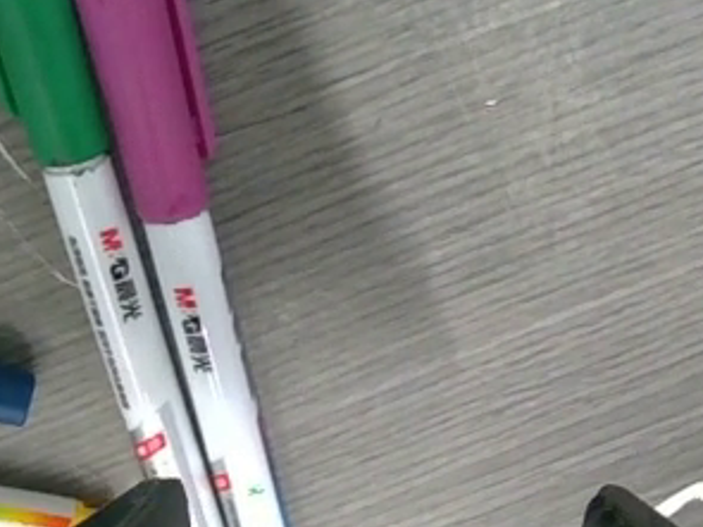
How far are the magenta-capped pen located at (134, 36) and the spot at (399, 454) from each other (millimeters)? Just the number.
89
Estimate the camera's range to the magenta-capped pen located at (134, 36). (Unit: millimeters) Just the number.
145
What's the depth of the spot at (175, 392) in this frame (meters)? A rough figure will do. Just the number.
0.17
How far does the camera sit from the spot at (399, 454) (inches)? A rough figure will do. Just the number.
8
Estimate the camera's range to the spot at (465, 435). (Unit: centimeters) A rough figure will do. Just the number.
19
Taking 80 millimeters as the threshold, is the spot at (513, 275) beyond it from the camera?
yes
